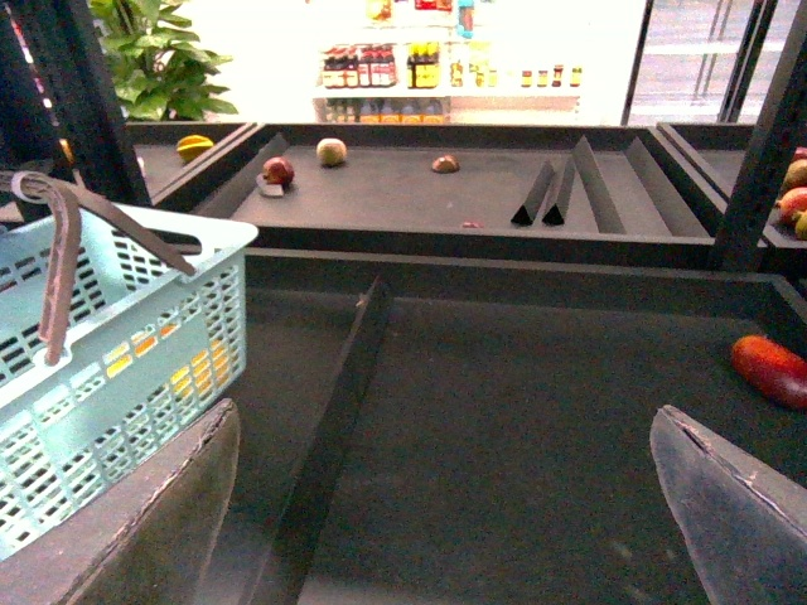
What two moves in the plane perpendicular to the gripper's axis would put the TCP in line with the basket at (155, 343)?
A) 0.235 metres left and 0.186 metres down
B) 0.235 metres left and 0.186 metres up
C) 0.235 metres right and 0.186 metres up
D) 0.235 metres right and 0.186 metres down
A) 0.235 metres left and 0.186 metres down

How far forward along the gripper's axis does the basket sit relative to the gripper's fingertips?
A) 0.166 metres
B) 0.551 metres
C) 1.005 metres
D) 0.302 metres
D) 0.302 metres

